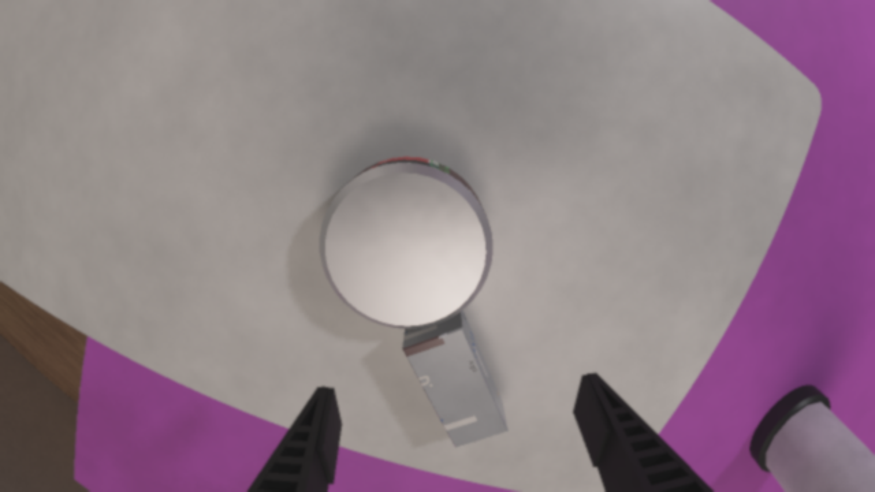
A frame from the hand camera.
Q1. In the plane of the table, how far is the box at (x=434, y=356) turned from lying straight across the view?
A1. 68 deg

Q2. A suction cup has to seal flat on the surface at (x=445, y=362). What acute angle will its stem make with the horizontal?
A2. 90 deg

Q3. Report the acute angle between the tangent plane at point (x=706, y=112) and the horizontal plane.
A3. 0 deg

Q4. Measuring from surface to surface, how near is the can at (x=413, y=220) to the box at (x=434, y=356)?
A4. 6 millimetres

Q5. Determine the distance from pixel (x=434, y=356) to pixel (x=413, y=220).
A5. 75 millimetres

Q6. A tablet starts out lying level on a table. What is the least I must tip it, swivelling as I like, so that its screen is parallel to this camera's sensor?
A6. 18 deg

